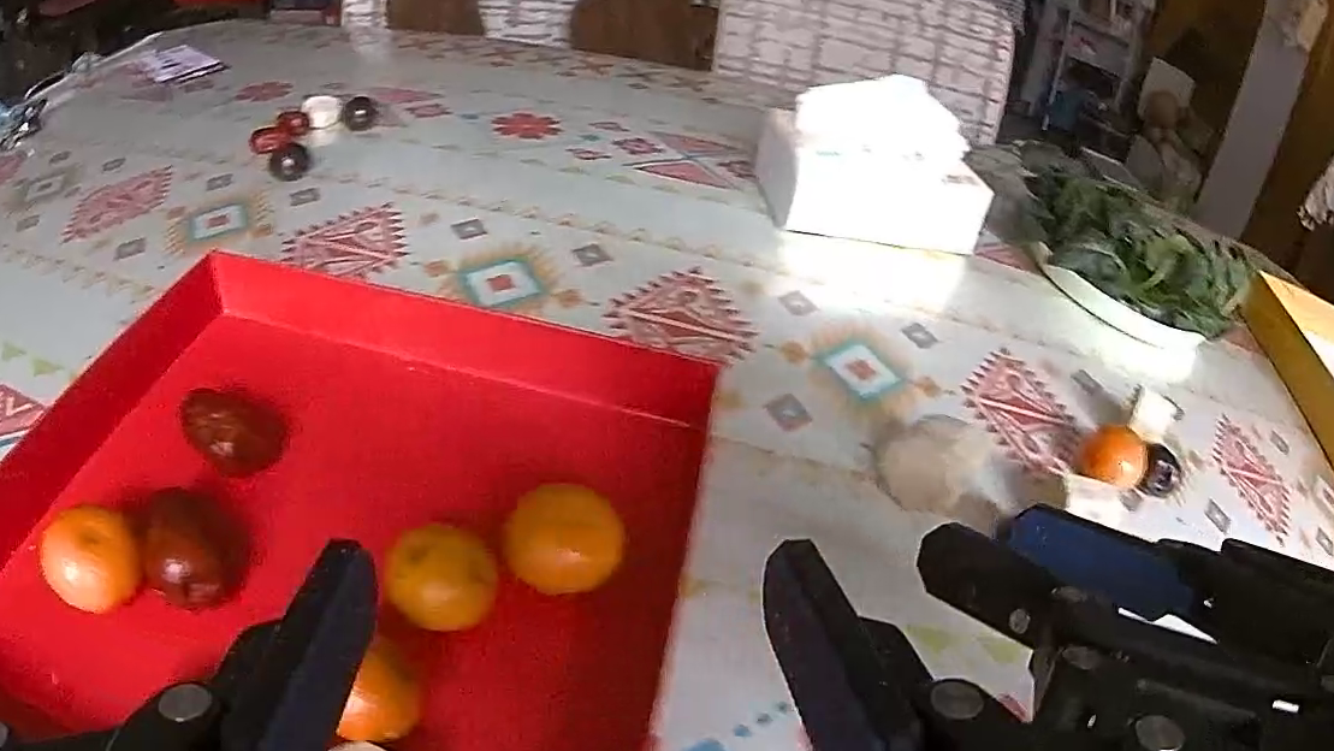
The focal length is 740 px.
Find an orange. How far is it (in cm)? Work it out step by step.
Position in the image: (564, 537)
Edge pixels: (503, 538), (624, 538)
Size in the image = 624 - 503 = 121 px
Actual size ≈ 3.7 cm
Distance from the camera = focal length × actual size / size in the image = 740 × 3.7 / 121 = 22.6 cm
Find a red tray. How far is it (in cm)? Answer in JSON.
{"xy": [418, 407], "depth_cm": 29.5}
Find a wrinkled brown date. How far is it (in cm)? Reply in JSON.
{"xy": [237, 435], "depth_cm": 24.6}
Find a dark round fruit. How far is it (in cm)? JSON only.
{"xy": [1166, 472], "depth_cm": 27.3}
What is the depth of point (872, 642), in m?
0.085
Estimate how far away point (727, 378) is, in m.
0.332
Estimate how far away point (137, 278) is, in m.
0.355
